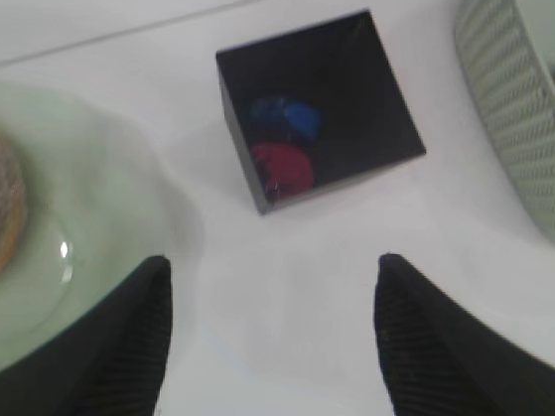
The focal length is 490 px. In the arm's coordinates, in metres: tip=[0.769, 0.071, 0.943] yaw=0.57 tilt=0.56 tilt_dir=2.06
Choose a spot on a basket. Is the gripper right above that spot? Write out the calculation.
Basket: pixel (519, 19)
Where the gripper would land: (255, 268)
Gap right in the image ≈ 0.122 m
Gap up in the image ≈ 0.120 m
Image right, in the arm's axes = (cos(yaw), sin(yaw)) = (cos(0.57), sin(0.57)) = (0.842, 0.540)
Image up, in the arm's axes = (-sin(yaw), cos(yaw)) = (-0.540, 0.842)
Move = gap right × image right + gap up × image up = 0.122 × (0.842, 0.540) + 0.120 × (-0.540, 0.842) = (0.038, 0.167) m
New position = tip + move = (0.769, 0.071) + (0.038, 0.167) = (0.807, 0.238) m
Distance to move = √(0.038² + 0.167²) = 0.171 m
Lined up (within 0.02 m)? 0.171 ≥ 0.02, so no
